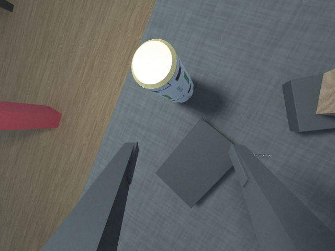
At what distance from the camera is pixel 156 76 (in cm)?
15.2

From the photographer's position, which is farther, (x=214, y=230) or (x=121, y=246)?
(x=121, y=246)

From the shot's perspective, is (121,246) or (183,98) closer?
(183,98)

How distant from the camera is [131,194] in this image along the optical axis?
32.0 cm

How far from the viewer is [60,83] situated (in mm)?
1551

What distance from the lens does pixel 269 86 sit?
236 mm

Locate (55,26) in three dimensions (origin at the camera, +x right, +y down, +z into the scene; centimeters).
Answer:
(-118.5, -105.2, 155.0)

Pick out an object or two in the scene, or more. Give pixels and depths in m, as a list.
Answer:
- can (162, 71): 0.150 m
- box (197, 162): 0.251 m
- bolt (262, 155): 0.238 m

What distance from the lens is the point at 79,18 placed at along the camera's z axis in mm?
1449

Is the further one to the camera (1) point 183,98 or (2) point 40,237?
(2) point 40,237

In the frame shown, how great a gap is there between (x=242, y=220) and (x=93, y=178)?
0.325 metres

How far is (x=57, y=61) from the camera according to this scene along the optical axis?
1557 millimetres

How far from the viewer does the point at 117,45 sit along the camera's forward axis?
4.335ft

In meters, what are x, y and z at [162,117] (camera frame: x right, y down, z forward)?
(-0.011, -0.015, 0.294)

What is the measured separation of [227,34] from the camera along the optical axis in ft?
0.829

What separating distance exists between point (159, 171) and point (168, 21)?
29.1 cm

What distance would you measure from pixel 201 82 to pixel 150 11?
1302 millimetres

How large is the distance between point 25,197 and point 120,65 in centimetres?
198.6
